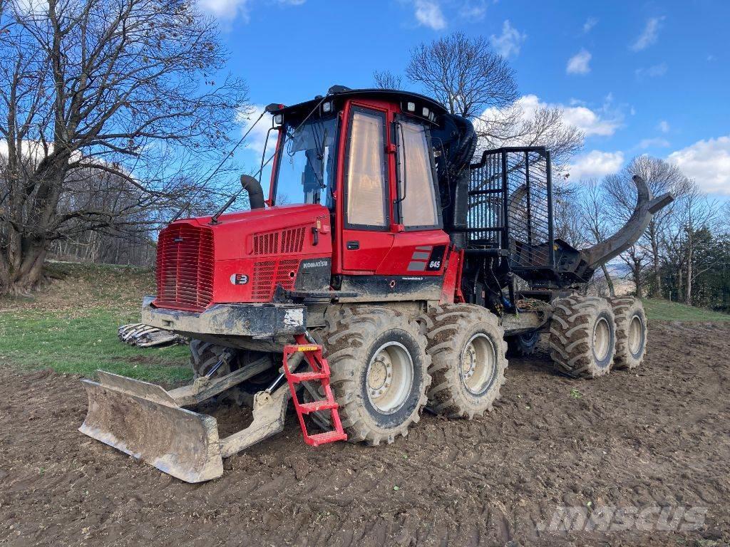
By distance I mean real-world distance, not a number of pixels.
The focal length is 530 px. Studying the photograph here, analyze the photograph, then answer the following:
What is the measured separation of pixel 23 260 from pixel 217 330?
19.2 metres

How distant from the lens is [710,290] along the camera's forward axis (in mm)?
37031

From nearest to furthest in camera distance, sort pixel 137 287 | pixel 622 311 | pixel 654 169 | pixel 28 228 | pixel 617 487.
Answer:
pixel 617 487, pixel 622 311, pixel 28 228, pixel 137 287, pixel 654 169

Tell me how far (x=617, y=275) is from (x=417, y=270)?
39.6 m

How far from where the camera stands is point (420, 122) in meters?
5.98

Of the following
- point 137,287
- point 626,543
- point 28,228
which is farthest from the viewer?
point 137,287

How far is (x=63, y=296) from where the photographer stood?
19516 millimetres

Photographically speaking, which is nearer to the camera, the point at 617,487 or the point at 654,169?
the point at 617,487

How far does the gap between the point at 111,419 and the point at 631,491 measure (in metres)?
4.55

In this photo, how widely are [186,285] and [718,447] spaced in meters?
5.27

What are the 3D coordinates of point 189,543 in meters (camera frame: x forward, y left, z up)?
(3.33, 1.10, -1.69)

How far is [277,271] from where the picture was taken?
4.66 m

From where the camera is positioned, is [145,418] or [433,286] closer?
[145,418]

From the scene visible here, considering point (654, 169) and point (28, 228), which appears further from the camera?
point (654, 169)

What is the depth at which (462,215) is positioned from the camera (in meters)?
7.04

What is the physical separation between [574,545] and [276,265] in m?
3.05

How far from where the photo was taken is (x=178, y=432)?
14.1 feet

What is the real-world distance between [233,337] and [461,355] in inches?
93.7

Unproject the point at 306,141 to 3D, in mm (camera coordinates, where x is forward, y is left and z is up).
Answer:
(5645, 616, 1402)

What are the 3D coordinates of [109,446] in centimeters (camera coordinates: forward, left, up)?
(491, 235, -159)

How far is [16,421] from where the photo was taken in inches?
225

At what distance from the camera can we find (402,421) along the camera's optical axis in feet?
16.4

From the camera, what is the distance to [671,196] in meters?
9.18
